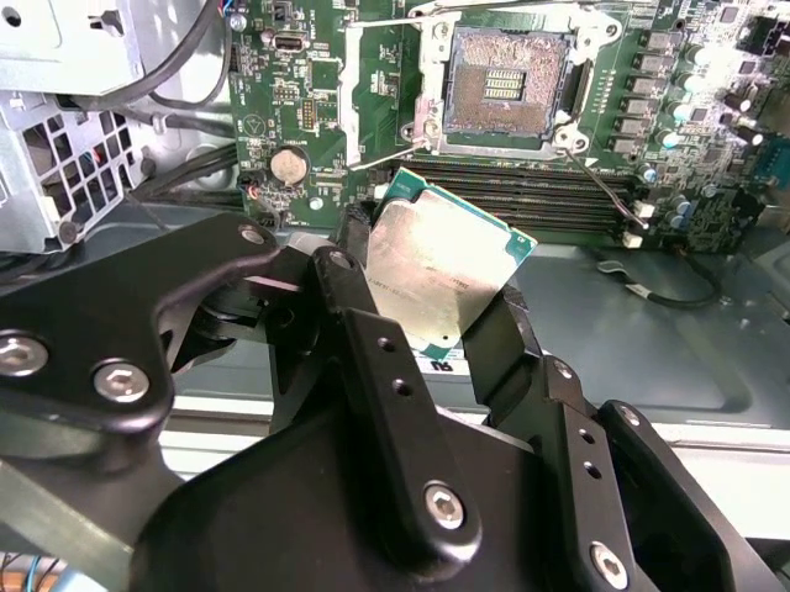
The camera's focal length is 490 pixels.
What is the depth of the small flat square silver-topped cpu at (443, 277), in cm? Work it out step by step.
True size ≈ 4.2 cm
Opposite edges: (369, 236), (489, 302)
Size in the image = √((489 - 369)² + (302 - 236)²) = 137 px
Distance = focal length · true size / size in the image = 490 · 4.2 / 137 = 15.0 cm
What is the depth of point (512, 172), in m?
0.28
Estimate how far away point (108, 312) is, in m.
0.07
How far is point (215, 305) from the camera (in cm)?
10.7
